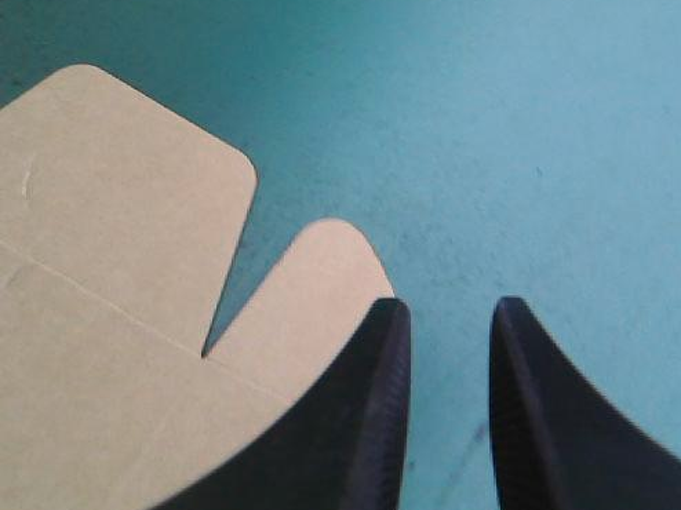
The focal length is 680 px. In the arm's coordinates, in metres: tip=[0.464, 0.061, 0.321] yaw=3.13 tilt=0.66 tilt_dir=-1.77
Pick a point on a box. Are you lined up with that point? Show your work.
Box: pixel (112, 324)
Going straight down, the gripper lands at: (370, 356)
Offset right in the image ≈ -0.128 m
Offset up in the image ≈ 0.014 m
Image right, in the arm's axes = (cos(yaw), sin(yaw)) = (cos(3.13), sin(3.13)) = (-1.000, 0.012)
Image up, in the arm's axes = (-sin(yaw), cos(yaw)) = (-0.012, -1.000)
Move = offset right * image right + offset up * image up = -0.128 * (-1.000, 0.012) + 0.014 * (-0.012, -1.000) = (0.128, -0.016) m
Target = tip + move = (0.464, 0.061) + (0.128, -0.016) = (0.592, 0.045) m
Length of the move = sqrt(0.128^2 + (-0.016)^2) = 0.129 m
Lined up (within 0.02 m)? 0.129 >= 0.02, so no
